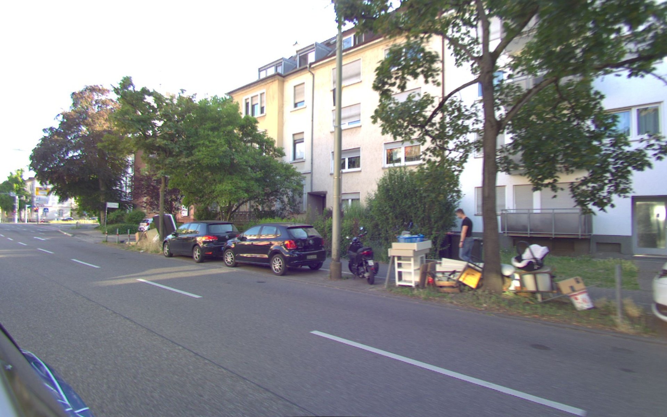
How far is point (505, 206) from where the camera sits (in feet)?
52.8

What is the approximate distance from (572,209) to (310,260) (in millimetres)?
11723

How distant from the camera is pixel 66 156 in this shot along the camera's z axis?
37.7 m

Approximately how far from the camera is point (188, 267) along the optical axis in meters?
11.5

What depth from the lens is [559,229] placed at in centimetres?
1349

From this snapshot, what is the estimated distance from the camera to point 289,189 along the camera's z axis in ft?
68.3

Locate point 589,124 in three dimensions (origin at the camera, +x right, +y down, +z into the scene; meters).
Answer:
(6.43, -1.99, 8.55)

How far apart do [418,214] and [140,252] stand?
42.0 ft

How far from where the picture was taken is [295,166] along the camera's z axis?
2530 cm

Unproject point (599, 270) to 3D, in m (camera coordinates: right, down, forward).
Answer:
(8.31, 1.89, 10.63)

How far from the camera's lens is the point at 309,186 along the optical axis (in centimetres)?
2433

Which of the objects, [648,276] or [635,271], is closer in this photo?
[648,276]

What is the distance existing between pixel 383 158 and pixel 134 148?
12.9m

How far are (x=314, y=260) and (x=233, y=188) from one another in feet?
27.1

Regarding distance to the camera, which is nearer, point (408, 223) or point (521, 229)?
point (408, 223)

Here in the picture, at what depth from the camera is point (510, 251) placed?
15.7 m

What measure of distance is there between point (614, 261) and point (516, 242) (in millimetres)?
4436

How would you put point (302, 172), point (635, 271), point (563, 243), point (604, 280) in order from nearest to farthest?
point (604, 280)
point (635, 271)
point (563, 243)
point (302, 172)

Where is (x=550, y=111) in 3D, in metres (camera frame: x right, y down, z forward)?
(4.44, -1.87, 6.91)

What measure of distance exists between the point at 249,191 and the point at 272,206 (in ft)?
27.2

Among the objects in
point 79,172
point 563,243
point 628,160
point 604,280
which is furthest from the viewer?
point 79,172

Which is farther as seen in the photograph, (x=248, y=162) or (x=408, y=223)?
(x=248, y=162)

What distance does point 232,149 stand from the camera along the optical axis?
17.7m
